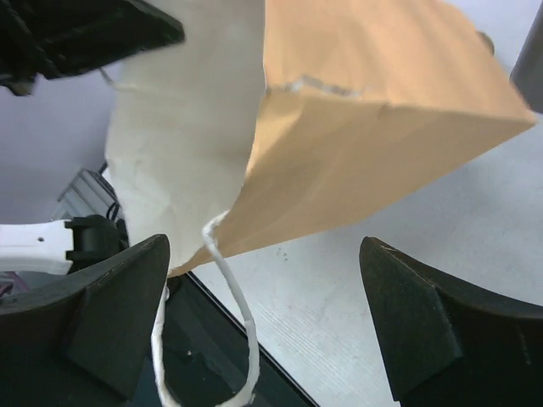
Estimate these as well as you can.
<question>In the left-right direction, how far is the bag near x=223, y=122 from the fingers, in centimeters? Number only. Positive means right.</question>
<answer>-3.3</answer>
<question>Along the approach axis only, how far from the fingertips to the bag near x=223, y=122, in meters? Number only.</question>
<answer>0.132</answer>
